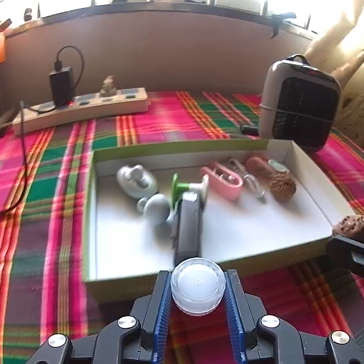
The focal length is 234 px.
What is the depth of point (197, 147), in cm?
24.4
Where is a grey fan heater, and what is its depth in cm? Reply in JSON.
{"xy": [299, 108], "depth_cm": 27.2}
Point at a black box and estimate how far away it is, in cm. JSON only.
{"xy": [188, 230], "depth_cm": 16.7}
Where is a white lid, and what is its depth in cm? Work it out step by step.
Pixel: (198, 289)
Edges: (198, 257), (198, 315)
Span in the image = 315 - 257 = 58 px
Actual span ~ 3.0 cm
Depth = focal length * actual span / span in the image = 234 * 3.0 / 58 = 12.1 cm
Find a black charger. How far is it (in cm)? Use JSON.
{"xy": [61, 87], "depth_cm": 30.4}
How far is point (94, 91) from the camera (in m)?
0.46
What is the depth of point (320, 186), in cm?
23.6
